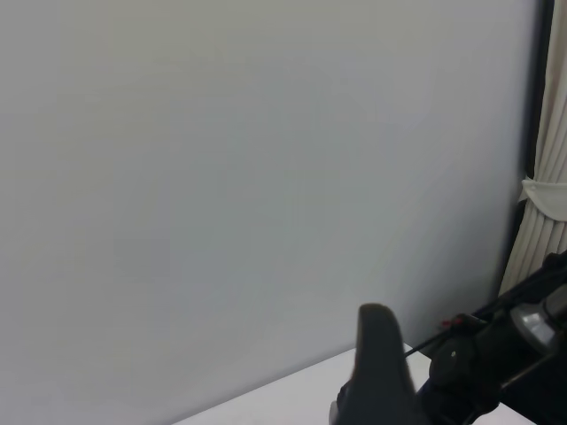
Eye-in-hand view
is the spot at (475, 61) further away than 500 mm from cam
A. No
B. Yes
B
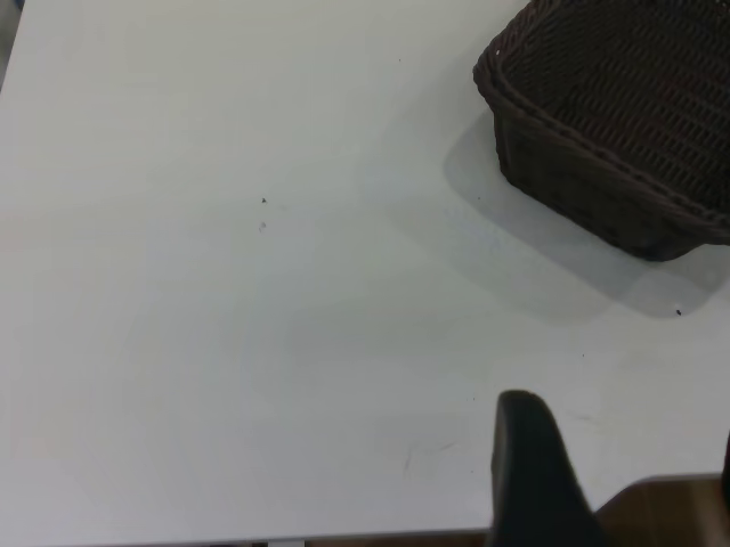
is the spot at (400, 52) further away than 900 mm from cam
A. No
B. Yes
A
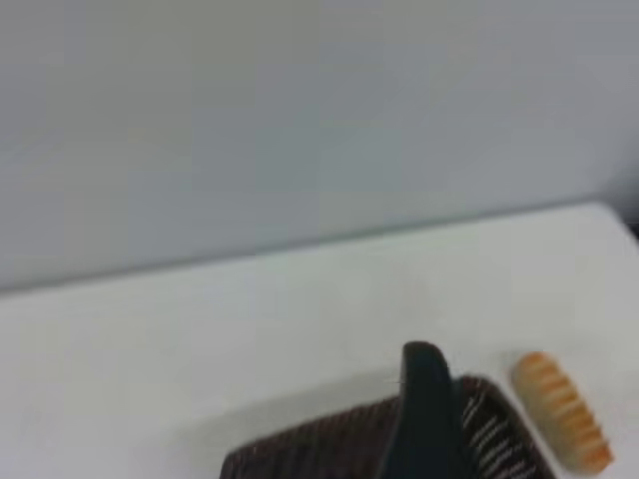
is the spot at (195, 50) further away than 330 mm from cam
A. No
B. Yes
B
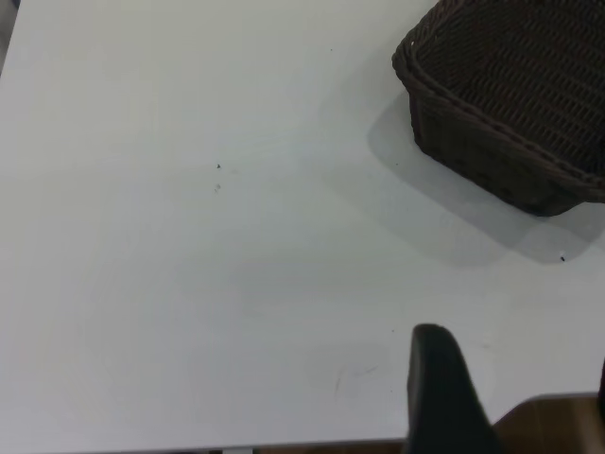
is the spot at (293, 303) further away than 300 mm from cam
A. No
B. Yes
B
